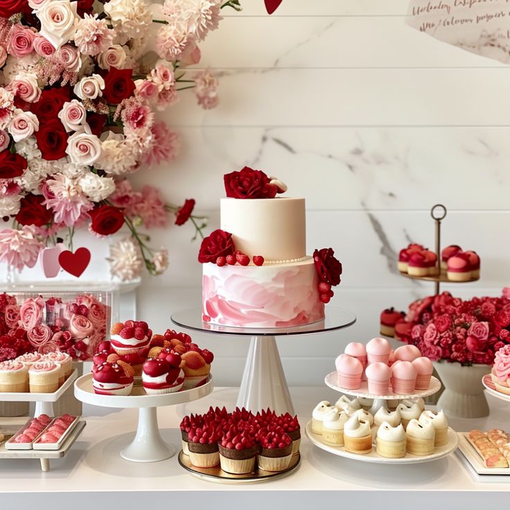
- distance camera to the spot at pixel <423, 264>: 82.9 in
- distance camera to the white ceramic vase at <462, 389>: 77.7 in
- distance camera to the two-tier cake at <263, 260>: 70.1 in
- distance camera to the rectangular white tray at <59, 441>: 65.6 in
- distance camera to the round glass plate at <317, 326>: 70.1 in
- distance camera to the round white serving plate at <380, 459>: 64.5 in
